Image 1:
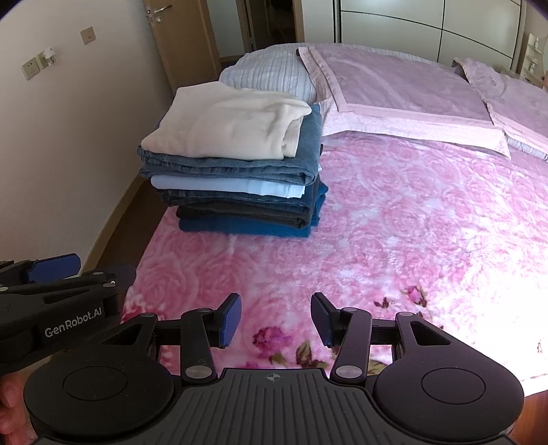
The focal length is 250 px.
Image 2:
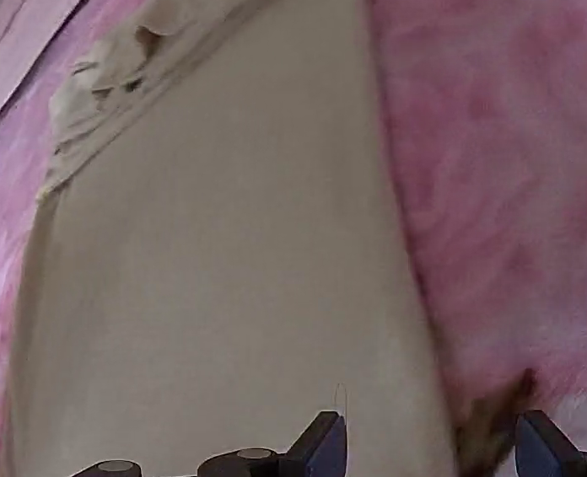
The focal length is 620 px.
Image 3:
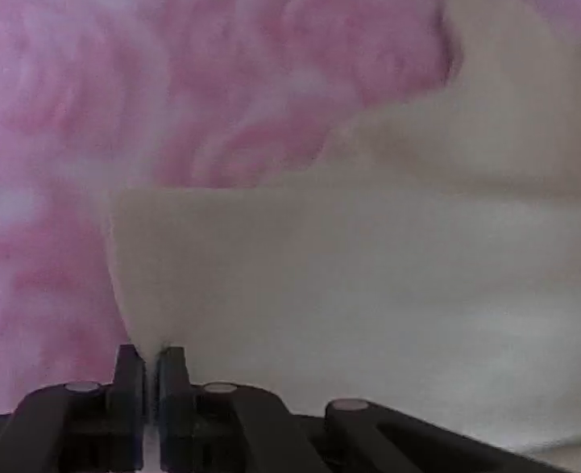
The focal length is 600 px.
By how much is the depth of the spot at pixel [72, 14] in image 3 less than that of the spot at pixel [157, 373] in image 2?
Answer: 0.043 meters
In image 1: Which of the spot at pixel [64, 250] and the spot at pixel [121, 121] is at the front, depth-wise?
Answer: The spot at pixel [64, 250]
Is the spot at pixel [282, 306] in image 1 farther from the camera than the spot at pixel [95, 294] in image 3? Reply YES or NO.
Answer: YES
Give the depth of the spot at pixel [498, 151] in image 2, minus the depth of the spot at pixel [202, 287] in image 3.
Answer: 0.030 meters
